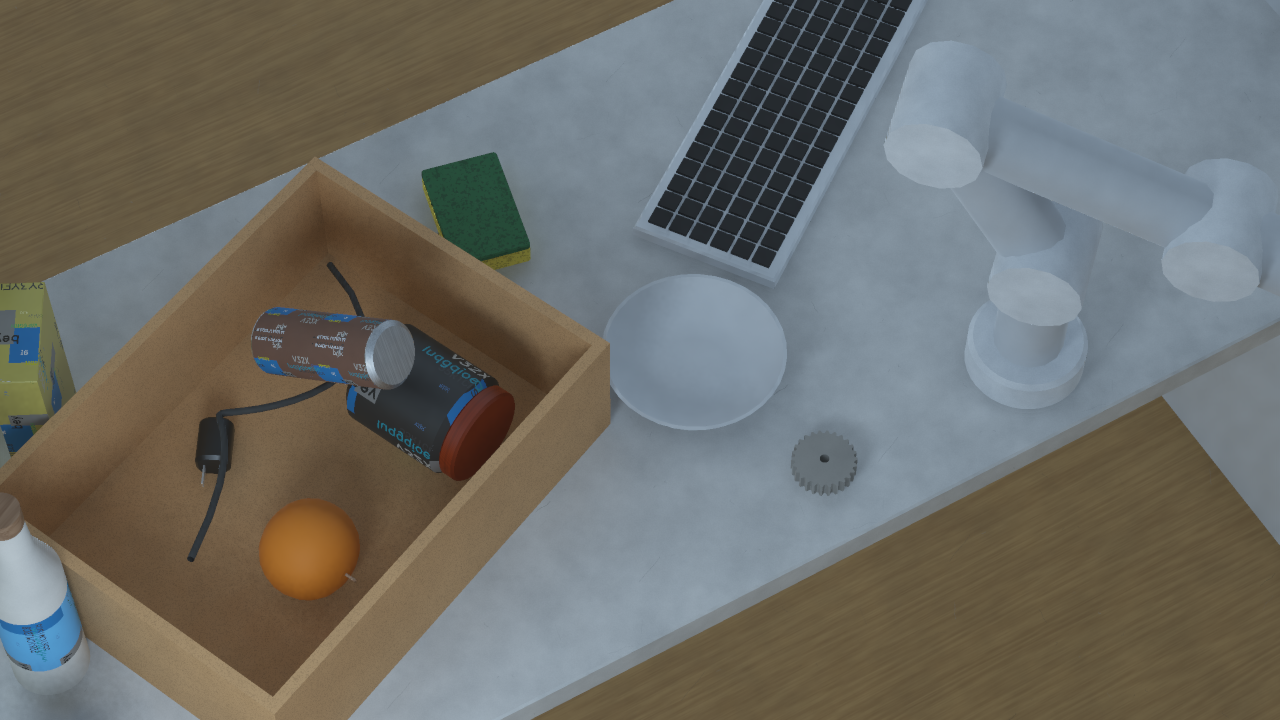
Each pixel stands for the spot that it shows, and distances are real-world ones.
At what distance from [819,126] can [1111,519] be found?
0.750 meters

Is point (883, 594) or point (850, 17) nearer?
point (850, 17)

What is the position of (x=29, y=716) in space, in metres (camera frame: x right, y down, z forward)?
(-0.466, 0.272, 2.283)

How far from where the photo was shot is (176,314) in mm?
2346

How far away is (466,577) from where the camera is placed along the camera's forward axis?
91.97 inches

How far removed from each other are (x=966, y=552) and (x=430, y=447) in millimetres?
949

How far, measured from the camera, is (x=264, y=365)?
7.626 ft

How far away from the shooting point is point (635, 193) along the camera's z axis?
255.3 centimetres

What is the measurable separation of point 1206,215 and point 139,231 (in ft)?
4.776

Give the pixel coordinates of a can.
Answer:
(333, 347)

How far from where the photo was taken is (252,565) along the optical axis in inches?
92.58

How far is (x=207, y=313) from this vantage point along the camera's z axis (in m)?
2.389

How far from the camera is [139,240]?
2.524m

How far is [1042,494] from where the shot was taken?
3.146 metres

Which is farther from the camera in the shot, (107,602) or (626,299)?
(626,299)

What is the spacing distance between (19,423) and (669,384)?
52.3 cm

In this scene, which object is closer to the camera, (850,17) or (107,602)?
(107,602)

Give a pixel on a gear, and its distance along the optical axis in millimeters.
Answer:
[824,463], 2392 millimeters

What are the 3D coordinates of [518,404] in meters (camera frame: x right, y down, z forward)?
(-0.099, 0.036, 2.434)
